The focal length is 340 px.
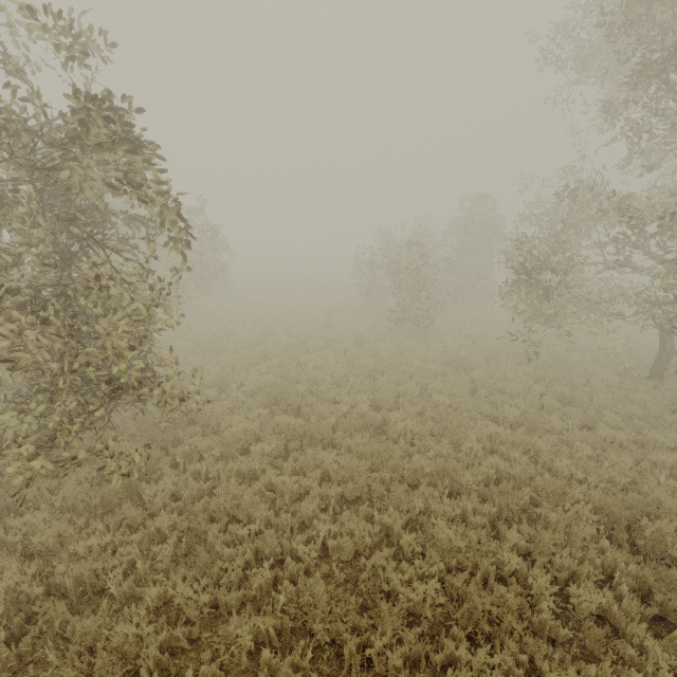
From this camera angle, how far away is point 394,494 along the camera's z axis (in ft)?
20.6

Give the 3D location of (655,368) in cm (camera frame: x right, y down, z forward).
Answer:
(1142, 109, 1220)

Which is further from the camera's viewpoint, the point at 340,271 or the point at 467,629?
the point at 340,271

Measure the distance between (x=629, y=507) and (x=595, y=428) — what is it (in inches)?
129

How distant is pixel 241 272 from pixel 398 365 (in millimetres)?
27242

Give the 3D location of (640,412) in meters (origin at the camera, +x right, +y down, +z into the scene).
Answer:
(8.56, 2.08, 9.59)

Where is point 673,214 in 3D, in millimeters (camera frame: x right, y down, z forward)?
(6757, -2509, 6832)

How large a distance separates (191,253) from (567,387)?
16.6m

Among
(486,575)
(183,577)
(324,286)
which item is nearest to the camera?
(183,577)

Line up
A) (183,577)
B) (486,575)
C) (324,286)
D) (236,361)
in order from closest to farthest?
(183,577) < (486,575) < (236,361) < (324,286)

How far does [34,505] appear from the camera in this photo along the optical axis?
612cm

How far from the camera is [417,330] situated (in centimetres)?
1750

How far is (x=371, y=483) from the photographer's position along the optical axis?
6.56m

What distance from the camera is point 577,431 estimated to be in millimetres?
8844

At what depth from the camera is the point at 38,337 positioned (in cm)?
440

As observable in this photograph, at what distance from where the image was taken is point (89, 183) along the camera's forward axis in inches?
163

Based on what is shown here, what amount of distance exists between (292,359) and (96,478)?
7035 mm

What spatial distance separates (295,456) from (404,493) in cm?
260

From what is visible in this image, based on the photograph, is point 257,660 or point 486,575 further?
point 486,575

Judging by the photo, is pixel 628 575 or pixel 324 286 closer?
pixel 628 575

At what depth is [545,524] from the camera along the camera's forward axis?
6.18 meters

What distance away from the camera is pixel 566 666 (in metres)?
4.07
